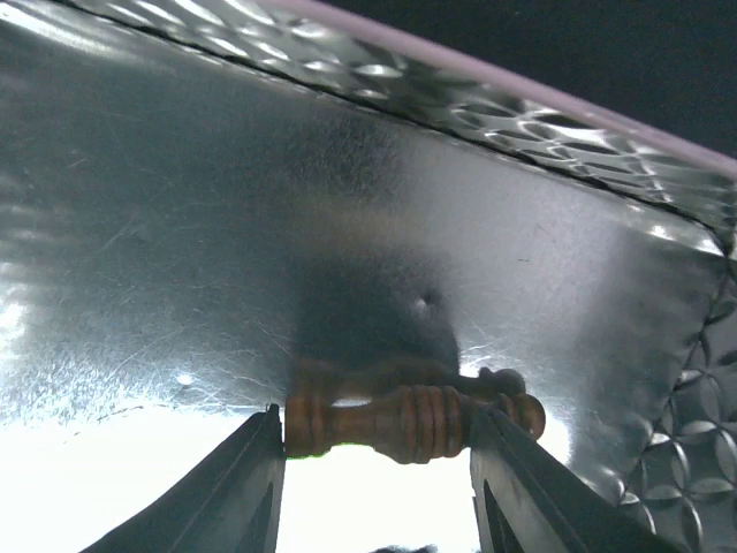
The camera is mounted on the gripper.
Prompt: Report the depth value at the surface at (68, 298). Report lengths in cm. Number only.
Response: 9.9

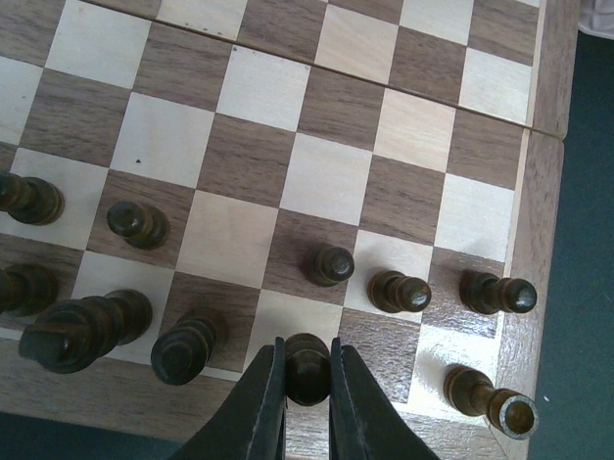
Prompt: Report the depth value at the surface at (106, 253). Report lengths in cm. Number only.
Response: 13.0

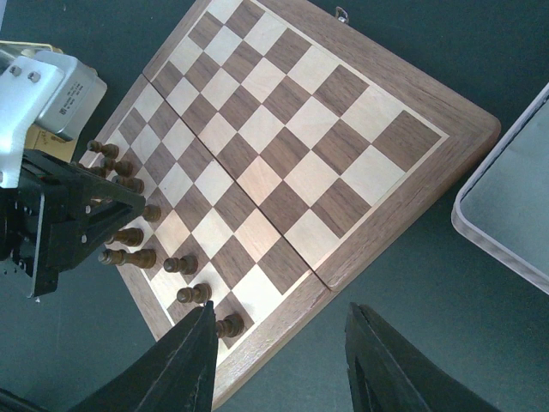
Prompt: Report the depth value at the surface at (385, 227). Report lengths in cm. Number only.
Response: 21.0

